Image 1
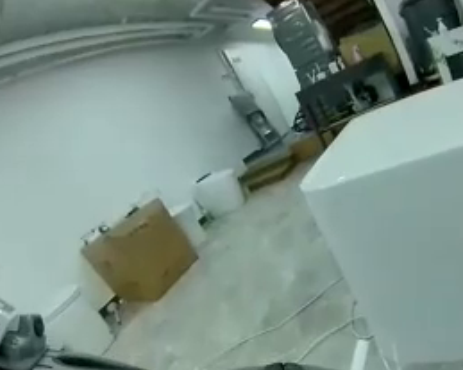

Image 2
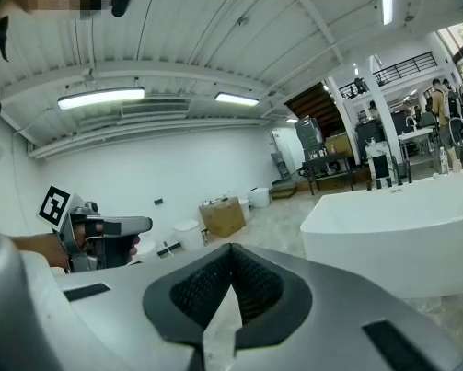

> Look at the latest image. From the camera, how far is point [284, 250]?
About 1.61 metres.
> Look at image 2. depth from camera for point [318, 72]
About 2.42 metres.
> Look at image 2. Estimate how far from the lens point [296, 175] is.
About 4.93 metres.
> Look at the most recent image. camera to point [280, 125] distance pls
About 5.71 metres.
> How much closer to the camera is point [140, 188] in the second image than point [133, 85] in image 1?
0.91 metres.
